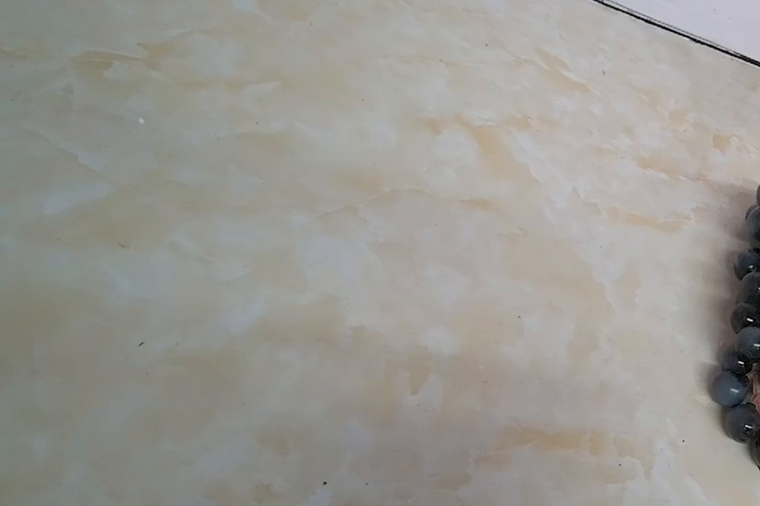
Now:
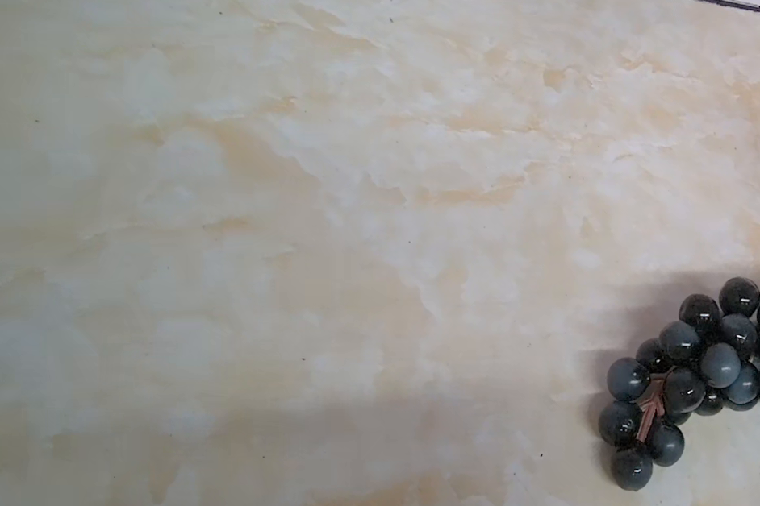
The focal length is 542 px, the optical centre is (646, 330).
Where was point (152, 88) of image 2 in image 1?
[437, 91]
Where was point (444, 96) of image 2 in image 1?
[637, 139]
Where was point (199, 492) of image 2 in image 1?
[441, 395]
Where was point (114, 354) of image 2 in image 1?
[395, 278]
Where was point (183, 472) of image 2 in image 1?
[432, 377]
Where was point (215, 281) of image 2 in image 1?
[465, 243]
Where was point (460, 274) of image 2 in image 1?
[636, 281]
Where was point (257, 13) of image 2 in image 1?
[511, 49]
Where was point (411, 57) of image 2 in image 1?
[616, 104]
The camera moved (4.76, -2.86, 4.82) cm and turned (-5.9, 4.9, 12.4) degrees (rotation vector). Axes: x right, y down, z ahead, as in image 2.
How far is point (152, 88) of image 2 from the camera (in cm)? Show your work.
In image 1: (437, 91)
Lens distortion: small, but non-square pixels can throw off triangulation
Estimated depth: about 25.1 cm
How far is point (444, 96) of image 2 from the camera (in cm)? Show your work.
In image 1: (637, 139)
Lens distortion: small, but non-square pixels can throw off triangulation
Estimated depth: about 30.9 cm
